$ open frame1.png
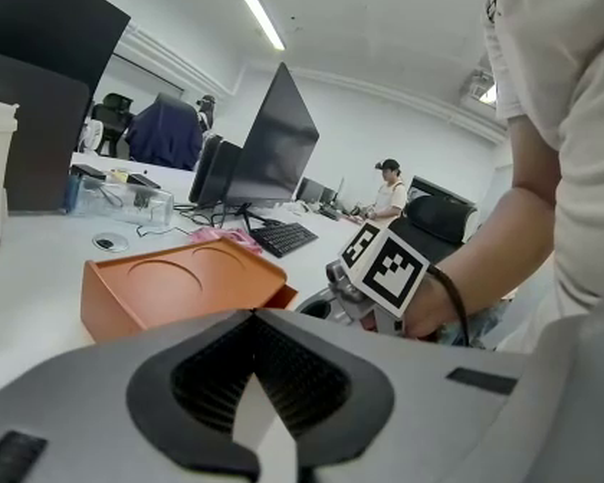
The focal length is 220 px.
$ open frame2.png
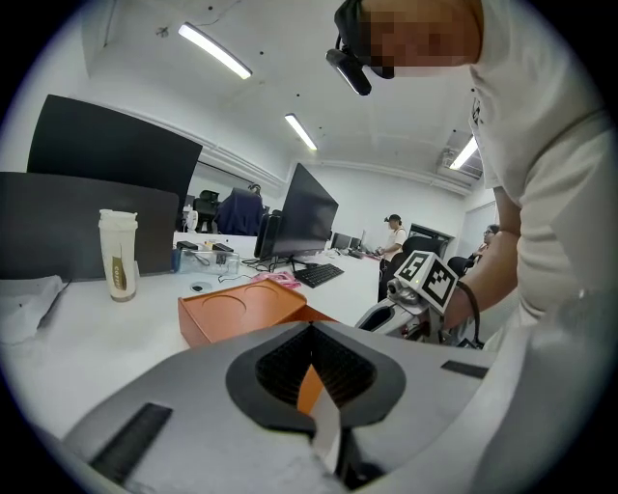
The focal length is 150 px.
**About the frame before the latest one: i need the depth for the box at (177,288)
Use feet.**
0.7 ft.

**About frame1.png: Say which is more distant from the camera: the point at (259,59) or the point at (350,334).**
The point at (259,59).

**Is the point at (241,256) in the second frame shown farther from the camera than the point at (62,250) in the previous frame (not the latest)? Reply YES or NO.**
YES.

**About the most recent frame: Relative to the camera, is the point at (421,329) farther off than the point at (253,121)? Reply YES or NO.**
NO.

